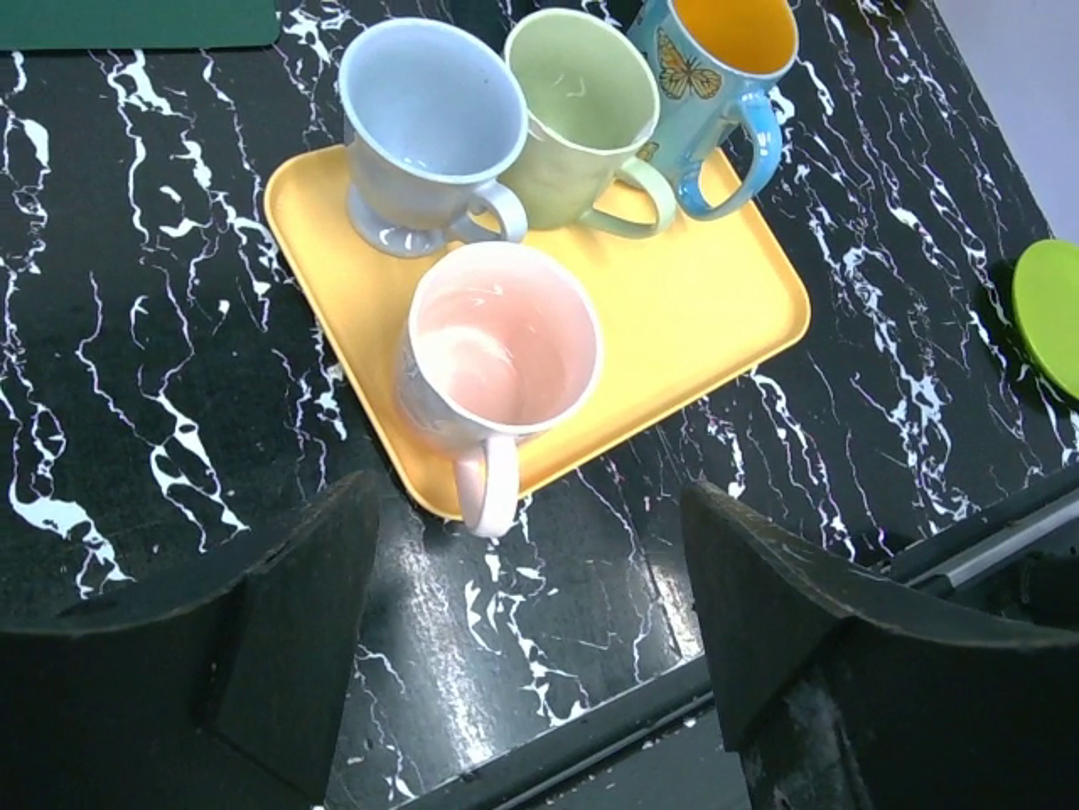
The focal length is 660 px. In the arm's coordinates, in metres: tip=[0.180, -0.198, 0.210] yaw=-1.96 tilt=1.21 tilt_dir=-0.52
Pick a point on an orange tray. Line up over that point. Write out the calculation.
Orange tray: at (692, 321)
Going straight down, the gripper lands at: (401, 566)
Error right in the image: about 0.173 m
Error up in the image: about 0.162 m
Image right, in the arm's axes = (cos(yaw), sin(yaw)) = (cos(-1.96), sin(-1.96)) = (-0.379, -0.925)
Image up, in the arm's axes = (-sin(yaw), cos(yaw)) = (0.925, -0.379)
Move = error right * image right + error up * image up = 0.173 * (-0.379, -0.925) + 0.162 * (0.925, -0.379) = (0.084, -0.221) m
New position = tip + move = (0.180, -0.198) + (0.084, -0.221) = (0.264, -0.419) m
Distance to move = sqrt(0.084^2 + (-0.221)^2) = 0.236 m
Lined up to begin with (within 0.02 m)? 0.236 >= 0.02, so no
